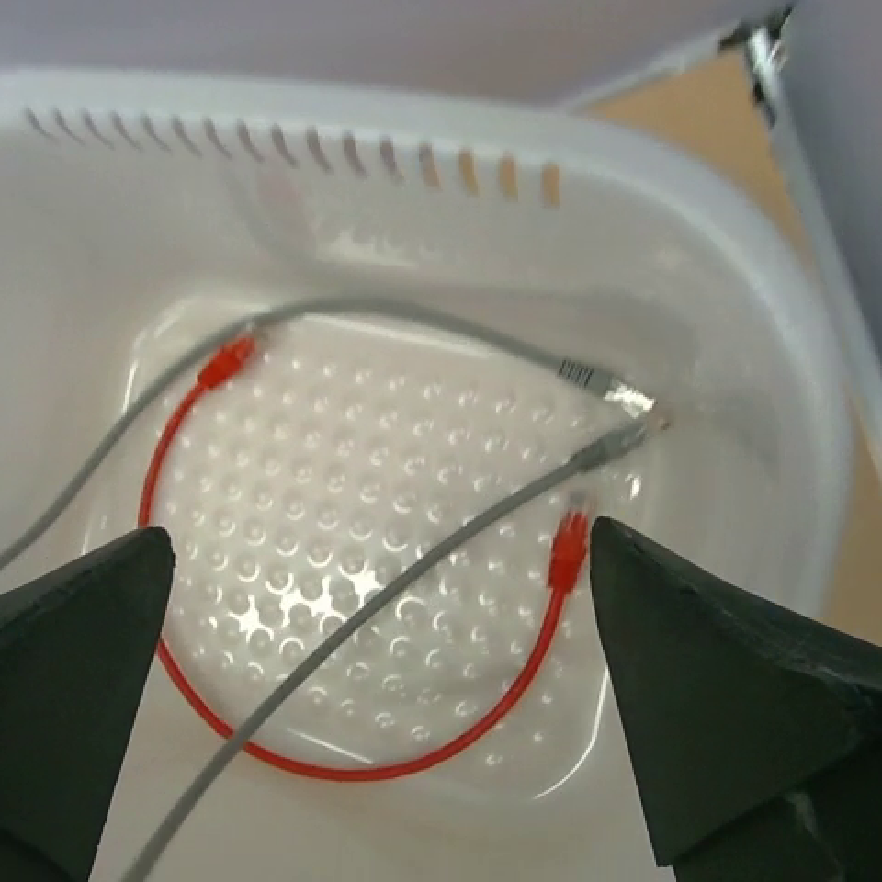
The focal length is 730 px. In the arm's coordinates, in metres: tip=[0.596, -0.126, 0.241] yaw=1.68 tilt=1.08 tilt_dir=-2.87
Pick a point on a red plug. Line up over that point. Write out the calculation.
Red plug: at (570, 546)
Going straight down, the gripper lands at: (518, 559)
Error right in the picture ≈ 0.024 m
Error up in the picture ≈ 0.005 m
Picture right, in the arm's axes = (cos(yaw), sin(yaw)) = (cos(1.68), sin(1.68)) = (-0.109, 0.994)
Picture up, in the arm's axes = (-sin(yaw), cos(yaw)) = (-0.994, -0.109)
Move = error right × picture right + error up × picture up = 0.024 × (-0.109, 0.994) + 0.005 × (-0.994, -0.109) = (-0.008, 0.023) m
Goal = tip + move = (0.596, -0.126) + (-0.008, 0.023) = (0.588, -0.103) m
Distance to move = √((-0.008)² + 0.023²) = 0.024 m
Lined up already (within 0.02 m)? 0.024 ≥ 0.02, so no
